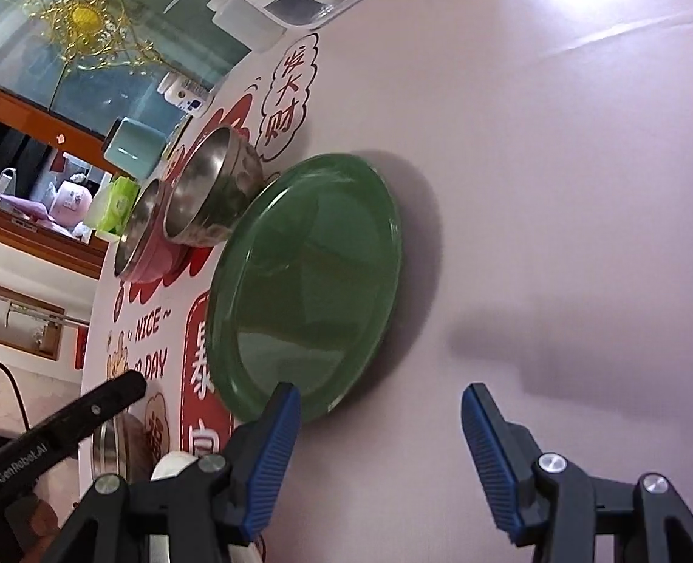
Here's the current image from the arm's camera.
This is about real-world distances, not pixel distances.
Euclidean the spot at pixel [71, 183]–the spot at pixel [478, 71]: 192.2 cm.
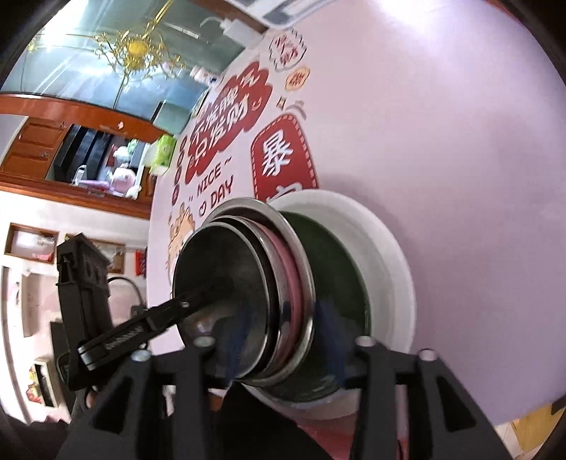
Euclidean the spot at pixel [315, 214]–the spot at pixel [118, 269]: 191.8 cm.
